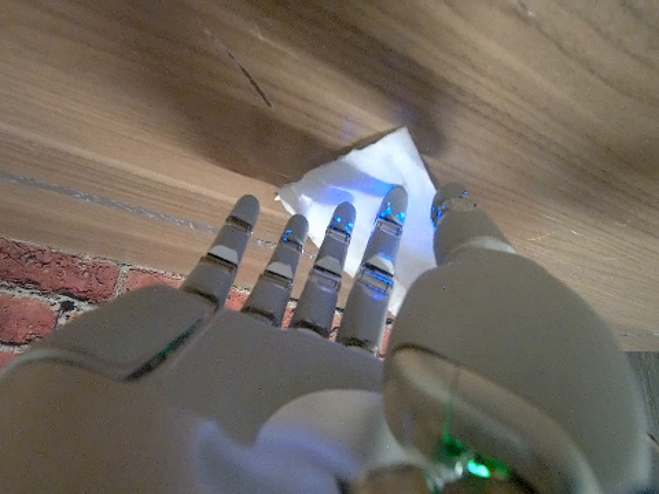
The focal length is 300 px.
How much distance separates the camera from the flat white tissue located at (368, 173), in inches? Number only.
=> 6.2
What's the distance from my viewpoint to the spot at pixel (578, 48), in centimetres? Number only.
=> 10.0
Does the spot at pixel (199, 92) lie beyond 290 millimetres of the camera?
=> no
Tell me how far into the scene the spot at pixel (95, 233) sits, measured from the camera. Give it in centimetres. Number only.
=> 36.1
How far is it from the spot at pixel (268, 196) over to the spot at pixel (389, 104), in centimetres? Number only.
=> 11.5
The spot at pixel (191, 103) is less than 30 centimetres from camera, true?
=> yes
